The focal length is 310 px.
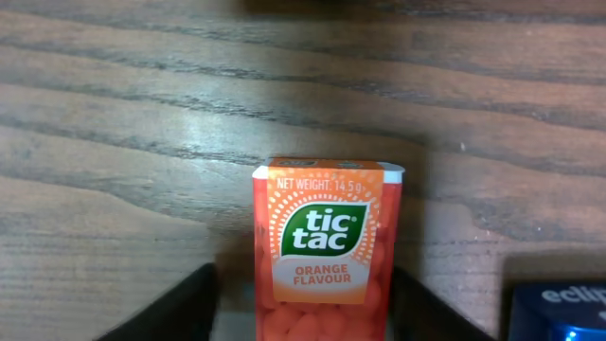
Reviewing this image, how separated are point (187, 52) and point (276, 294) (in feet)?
0.24

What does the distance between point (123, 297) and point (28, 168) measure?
5.1 cm

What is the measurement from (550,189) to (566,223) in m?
0.01

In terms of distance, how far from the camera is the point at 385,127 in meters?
0.09

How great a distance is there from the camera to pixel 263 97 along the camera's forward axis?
8.9cm

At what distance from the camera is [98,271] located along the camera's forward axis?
10.0 centimetres

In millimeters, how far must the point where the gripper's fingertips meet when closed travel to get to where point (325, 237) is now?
25

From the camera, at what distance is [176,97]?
0.296ft

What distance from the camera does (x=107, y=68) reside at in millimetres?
90

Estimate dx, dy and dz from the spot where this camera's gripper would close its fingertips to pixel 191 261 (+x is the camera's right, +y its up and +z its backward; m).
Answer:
(-0.034, 0.007, -0.002)

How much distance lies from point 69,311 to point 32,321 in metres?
0.01

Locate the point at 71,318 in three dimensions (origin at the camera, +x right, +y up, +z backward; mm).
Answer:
(-76, -50, -103)

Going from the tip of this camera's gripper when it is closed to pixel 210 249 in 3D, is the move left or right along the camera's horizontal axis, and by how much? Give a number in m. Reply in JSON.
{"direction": "left", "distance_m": 0.028}

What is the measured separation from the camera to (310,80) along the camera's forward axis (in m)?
0.09

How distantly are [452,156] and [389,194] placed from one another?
1.06 inches

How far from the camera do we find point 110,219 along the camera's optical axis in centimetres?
9.7

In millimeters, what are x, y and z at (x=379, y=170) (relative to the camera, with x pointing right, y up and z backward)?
(21, 0, -78)

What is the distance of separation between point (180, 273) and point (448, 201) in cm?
8.7

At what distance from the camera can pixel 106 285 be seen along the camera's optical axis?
0.10 meters

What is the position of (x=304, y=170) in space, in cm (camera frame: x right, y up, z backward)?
(0.2, 0.0, -7.8)

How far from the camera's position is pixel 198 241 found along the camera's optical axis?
97mm
